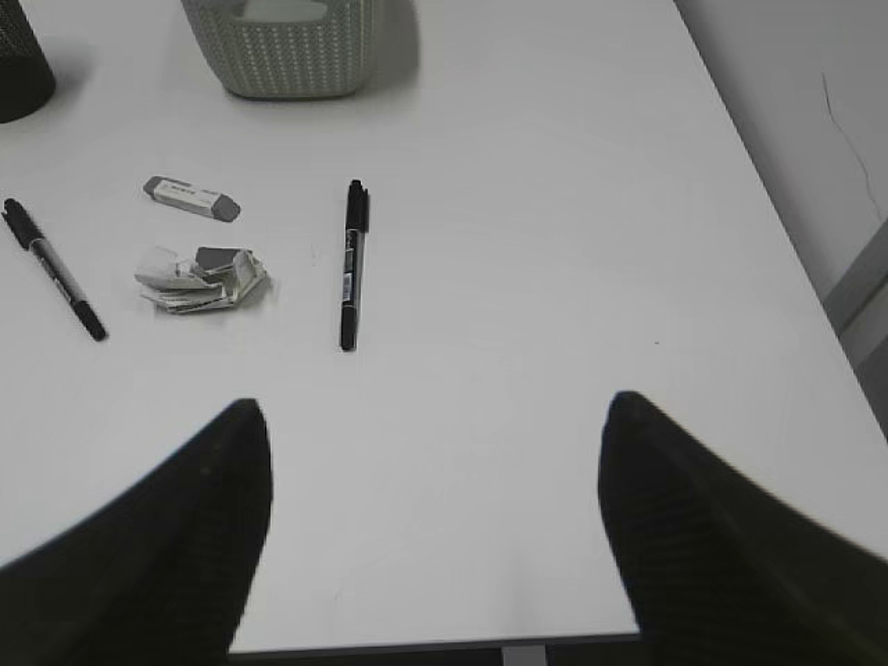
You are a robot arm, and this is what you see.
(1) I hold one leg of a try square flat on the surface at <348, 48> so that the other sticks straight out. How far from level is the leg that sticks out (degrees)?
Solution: 8°
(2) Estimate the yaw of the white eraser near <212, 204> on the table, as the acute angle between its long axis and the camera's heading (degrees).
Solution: 72°
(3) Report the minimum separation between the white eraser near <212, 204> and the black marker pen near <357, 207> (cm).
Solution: 7.3 cm
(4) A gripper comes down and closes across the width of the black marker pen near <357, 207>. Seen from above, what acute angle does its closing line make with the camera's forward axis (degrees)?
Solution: 88°
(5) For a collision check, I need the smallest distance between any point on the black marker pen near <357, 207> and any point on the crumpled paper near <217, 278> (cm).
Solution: 4.4 cm
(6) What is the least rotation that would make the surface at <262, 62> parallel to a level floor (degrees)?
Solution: 83°
